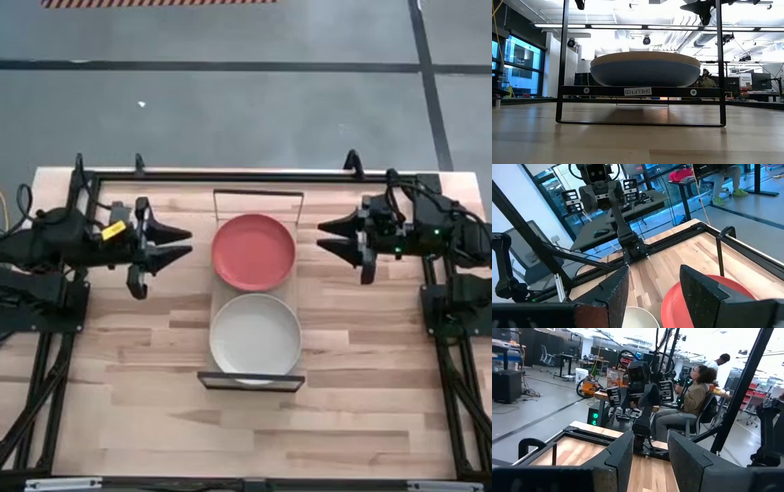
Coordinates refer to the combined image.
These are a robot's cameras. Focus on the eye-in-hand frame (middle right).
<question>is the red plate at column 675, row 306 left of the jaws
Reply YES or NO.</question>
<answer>NO</answer>
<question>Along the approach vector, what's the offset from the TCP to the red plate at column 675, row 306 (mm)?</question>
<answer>193 mm</answer>
